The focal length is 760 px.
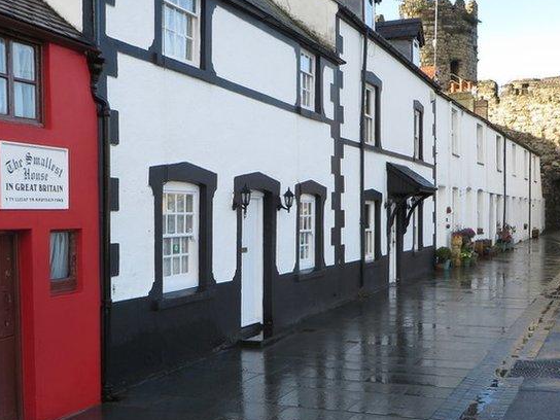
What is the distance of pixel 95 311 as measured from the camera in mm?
7876

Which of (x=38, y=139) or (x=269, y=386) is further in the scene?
(x=269, y=386)

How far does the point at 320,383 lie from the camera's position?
353 inches

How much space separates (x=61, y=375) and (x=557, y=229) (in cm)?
4650

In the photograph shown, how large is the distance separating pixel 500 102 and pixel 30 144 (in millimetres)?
41556

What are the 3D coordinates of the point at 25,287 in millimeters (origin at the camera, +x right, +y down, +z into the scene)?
(-2330, 711, 6982)

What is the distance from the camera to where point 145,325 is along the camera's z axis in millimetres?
8822

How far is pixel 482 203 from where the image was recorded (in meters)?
29.8

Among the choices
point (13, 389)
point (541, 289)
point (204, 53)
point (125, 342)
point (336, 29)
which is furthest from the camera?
point (541, 289)

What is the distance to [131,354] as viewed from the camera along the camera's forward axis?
28.1 feet

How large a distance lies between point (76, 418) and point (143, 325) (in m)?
1.60

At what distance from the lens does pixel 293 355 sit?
1054 cm

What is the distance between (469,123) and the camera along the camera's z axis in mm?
27631

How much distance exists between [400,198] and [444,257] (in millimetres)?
5100

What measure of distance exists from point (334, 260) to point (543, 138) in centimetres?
3293

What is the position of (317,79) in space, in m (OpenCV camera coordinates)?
(0.70, -2.42, 14.16)

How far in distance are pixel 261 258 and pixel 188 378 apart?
3.44m

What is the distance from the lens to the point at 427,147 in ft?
72.2

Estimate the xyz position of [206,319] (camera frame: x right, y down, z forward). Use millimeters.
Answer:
(-983, 1465, 10194)

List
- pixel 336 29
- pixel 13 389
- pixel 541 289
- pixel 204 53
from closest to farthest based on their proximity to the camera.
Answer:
pixel 13 389 < pixel 204 53 < pixel 336 29 < pixel 541 289

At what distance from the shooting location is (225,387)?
8696mm

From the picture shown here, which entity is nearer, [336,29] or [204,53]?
[204,53]

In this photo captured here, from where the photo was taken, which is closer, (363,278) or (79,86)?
(79,86)
